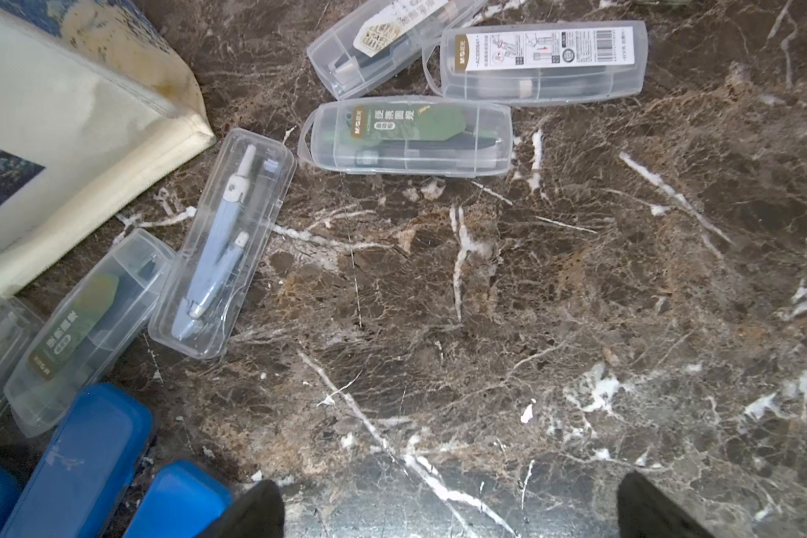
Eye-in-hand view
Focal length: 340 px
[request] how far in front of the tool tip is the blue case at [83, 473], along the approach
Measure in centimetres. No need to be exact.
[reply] 8 centimetres
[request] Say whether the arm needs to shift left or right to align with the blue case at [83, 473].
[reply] left
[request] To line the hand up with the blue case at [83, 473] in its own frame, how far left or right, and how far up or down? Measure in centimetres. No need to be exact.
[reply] 22 centimetres to the left, then 9 centimetres down
